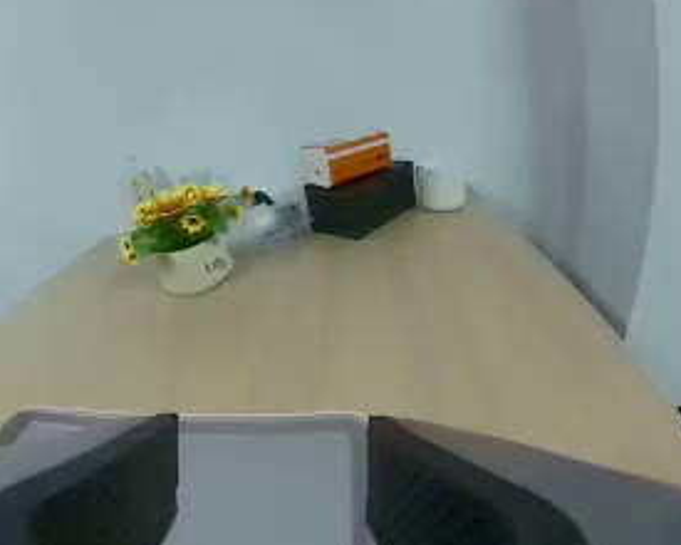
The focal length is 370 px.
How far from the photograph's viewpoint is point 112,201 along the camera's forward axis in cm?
91.4

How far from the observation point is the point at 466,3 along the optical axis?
0.70 metres

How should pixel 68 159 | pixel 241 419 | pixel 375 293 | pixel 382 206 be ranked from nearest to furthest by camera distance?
pixel 241 419 → pixel 375 293 → pixel 382 206 → pixel 68 159

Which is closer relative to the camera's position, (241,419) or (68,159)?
(241,419)

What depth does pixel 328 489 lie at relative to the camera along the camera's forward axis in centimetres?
25.8

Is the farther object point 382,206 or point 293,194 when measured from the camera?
point 293,194

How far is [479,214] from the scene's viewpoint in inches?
27.48

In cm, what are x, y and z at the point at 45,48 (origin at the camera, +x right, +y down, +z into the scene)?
(-76.9, -59.7, 70.2)

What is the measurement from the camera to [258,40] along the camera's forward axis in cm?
74.1

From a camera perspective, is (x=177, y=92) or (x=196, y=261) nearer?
(x=196, y=261)

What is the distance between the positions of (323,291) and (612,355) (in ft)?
1.19

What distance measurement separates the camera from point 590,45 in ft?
2.31

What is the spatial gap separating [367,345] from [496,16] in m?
0.78

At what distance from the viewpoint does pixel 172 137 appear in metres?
0.84

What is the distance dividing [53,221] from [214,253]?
0.76 meters

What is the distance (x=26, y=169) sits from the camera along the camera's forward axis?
855mm

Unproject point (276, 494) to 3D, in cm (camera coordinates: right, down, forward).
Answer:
(-4.3, 16.5, 25.6)

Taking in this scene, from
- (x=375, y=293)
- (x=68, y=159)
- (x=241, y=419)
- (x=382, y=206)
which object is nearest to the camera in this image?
(x=241, y=419)

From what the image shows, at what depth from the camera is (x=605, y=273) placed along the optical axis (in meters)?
0.85

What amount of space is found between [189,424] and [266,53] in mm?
779

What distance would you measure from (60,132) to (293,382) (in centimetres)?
97.4

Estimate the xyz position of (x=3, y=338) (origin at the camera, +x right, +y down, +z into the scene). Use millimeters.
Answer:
(-606, 136, 518)
